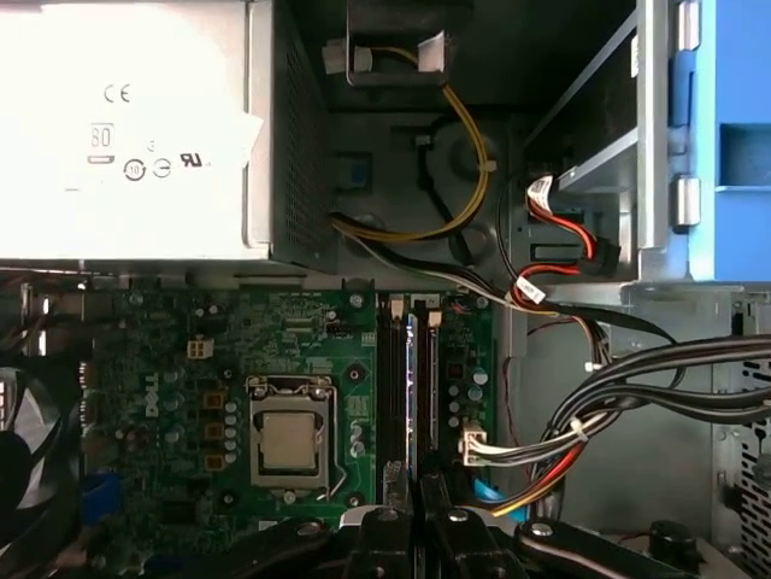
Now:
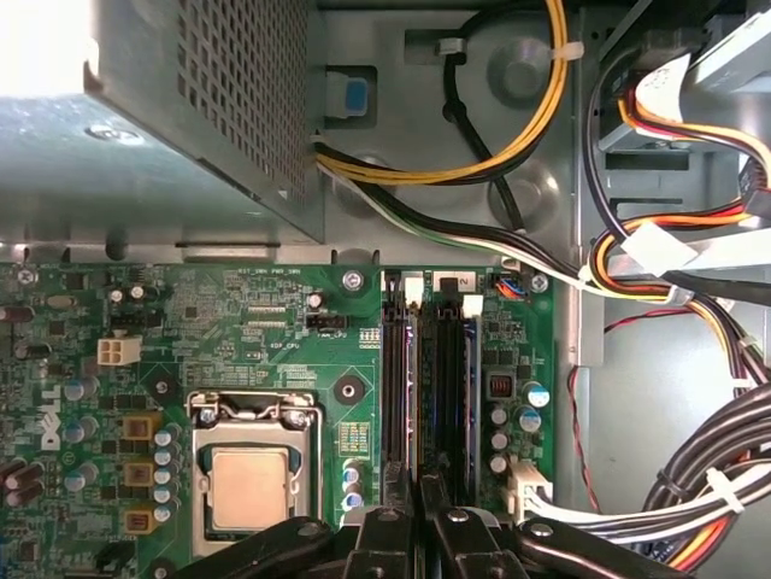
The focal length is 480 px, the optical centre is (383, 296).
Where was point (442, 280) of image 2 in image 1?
[416, 301]
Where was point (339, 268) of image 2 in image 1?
[347, 292]
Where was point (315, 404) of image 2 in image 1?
[332, 384]
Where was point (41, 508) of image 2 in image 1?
[146, 456]
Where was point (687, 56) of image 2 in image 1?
[550, 176]
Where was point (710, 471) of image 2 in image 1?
[573, 418]
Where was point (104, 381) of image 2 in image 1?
[188, 370]
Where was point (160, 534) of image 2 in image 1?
[228, 472]
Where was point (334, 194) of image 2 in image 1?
[343, 241]
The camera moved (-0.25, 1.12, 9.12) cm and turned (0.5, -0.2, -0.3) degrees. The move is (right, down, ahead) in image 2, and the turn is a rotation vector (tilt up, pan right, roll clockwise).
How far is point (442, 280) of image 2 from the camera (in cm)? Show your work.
In image 1: (416, 301)
Lens distortion: small
Corrected for the turn = (416, 301) rotated by (-0.5, 0.2, 0.3) degrees = (418, 305)
Disparity in y = 305 - 280 = 25 px
Pixels from centre = 305 - 296 = 9 px
Depth = (focal length * move down - pixels from centre * move ahead) / disparity = (480 * 1.12 - 9 * 9.12) / 25 = (537.6 - 82.08) / 25 = 455.52 / 25 = 18.2 cm
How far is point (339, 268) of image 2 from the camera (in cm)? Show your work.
In image 1: (347, 292)
Lens distortion: small
Corrected for the turn = (347, 292) rotated by (-0.5, 0.2, 0.3) degrees = (349, 296)
Disparity in y = 296 - 268 = 28 px
Pixels from centre = 296 - 296 = 0 px
Depth = (focal length * move down - pixels from centre * move ahead) / disparity = (480 * 1.12 - 0 * 9.12) / 28 = (537.6 - 0) / 28 = 537.6 / 28 = 19.2 cm
